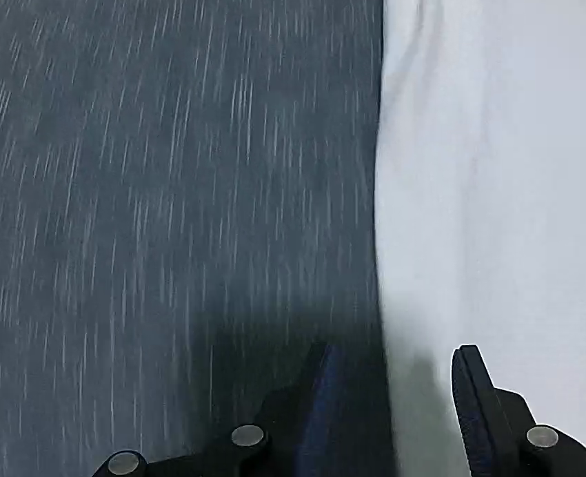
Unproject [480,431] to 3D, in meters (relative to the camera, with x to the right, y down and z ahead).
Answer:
(0.040, 0.044, 0.082)

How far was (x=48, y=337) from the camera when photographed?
0.16m

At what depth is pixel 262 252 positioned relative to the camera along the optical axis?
178 mm

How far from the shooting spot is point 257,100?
0.665 feet

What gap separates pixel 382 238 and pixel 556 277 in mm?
99

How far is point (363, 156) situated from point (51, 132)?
155mm

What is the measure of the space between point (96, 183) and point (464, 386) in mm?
167

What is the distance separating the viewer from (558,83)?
0.23 meters

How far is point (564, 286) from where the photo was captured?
0.19 m

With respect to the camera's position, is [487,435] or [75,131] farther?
[75,131]

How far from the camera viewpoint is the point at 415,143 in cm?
20.1

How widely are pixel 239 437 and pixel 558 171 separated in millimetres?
224

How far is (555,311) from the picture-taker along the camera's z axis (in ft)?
0.61

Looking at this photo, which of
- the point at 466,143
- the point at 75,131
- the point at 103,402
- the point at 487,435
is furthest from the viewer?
the point at 466,143

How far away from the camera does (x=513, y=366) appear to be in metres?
0.17

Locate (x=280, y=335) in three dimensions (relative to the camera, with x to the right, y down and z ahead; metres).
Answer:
(-0.006, 0.039, 0.169)

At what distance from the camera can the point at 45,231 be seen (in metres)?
0.17

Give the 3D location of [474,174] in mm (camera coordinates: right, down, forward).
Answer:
(91, -33, 201)

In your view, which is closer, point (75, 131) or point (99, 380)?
point (99, 380)

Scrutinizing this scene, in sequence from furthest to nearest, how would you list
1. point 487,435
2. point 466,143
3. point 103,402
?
point 466,143 → point 103,402 → point 487,435

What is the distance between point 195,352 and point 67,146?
0.368ft

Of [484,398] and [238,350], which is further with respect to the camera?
[238,350]

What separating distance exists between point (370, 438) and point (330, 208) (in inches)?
3.94
